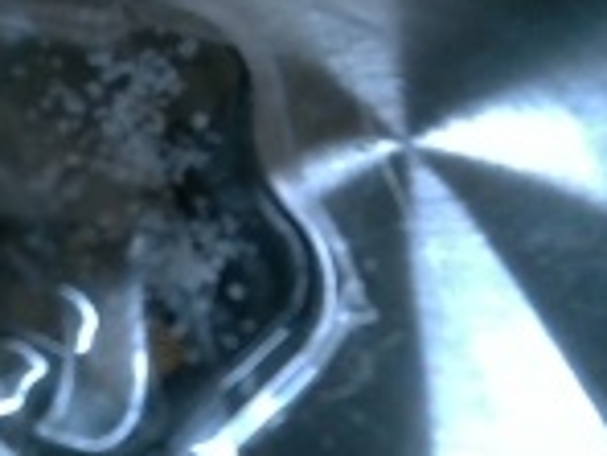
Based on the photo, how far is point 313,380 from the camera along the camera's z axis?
0.07 meters

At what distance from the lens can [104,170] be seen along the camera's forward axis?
76 millimetres

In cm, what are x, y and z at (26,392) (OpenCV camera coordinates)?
(-2.1, 1.3, 6.6)

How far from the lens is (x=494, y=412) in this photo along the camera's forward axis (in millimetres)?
76

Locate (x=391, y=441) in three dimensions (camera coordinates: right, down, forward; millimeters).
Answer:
(6, 17, 72)

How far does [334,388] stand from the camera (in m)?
0.07

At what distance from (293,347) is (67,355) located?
0.02 m

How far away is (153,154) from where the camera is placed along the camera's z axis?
0.08 m

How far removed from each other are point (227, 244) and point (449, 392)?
21mm

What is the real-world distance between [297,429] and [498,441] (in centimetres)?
1.6

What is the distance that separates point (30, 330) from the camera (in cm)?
6.8

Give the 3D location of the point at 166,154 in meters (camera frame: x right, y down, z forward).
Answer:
(-0.012, -0.007, 0.078)

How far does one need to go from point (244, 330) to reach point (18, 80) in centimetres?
3.2

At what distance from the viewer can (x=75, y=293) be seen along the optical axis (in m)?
0.07

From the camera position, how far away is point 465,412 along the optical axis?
0.248 feet

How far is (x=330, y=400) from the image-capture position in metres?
0.07

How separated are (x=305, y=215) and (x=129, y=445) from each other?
2.7 cm
